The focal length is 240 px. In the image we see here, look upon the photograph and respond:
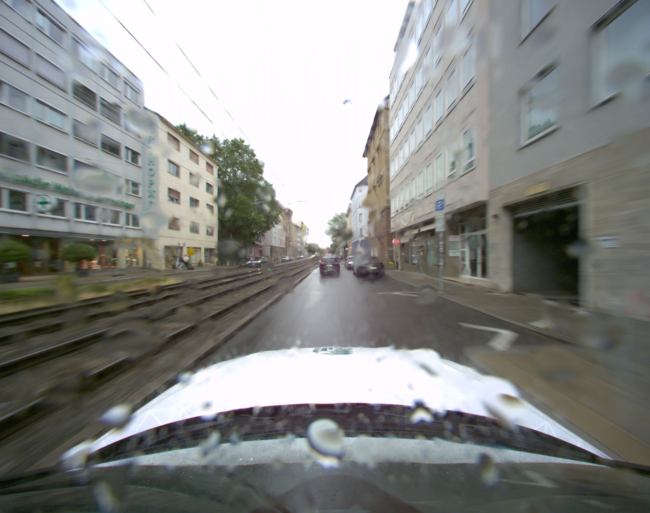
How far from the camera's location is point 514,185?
8.04 metres

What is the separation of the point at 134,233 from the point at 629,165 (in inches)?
1293

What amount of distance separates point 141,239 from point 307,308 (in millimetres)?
26700

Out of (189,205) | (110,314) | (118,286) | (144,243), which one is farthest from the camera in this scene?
(189,205)

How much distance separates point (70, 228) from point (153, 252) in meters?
7.74

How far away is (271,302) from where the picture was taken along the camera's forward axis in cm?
775

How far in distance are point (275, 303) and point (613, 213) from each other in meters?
8.73

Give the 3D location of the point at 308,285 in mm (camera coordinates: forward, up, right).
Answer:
(12777, -1556, -1095)

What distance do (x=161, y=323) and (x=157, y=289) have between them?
678 centimetres

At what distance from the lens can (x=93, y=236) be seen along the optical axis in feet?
67.0

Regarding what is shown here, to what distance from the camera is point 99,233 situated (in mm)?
21112

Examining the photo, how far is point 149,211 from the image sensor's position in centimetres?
2615

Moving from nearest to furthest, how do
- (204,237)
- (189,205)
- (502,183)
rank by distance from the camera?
1. (502,183)
2. (189,205)
3. (204,237)

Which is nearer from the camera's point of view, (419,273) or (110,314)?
(110,314)

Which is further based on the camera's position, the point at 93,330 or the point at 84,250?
the point at 84,250

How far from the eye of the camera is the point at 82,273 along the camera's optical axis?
60.5 feet

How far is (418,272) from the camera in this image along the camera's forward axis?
54.3ft

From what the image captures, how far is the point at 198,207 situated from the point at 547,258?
37333 millimetres

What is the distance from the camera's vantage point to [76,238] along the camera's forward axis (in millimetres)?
18776

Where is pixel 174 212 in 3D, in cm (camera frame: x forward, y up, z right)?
(2899, 496, -1846)

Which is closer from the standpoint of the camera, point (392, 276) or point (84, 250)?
point (392, 276)

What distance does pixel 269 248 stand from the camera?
229 feet

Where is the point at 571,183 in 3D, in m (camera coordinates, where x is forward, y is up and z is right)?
(6.10, 1.76, 6.07)
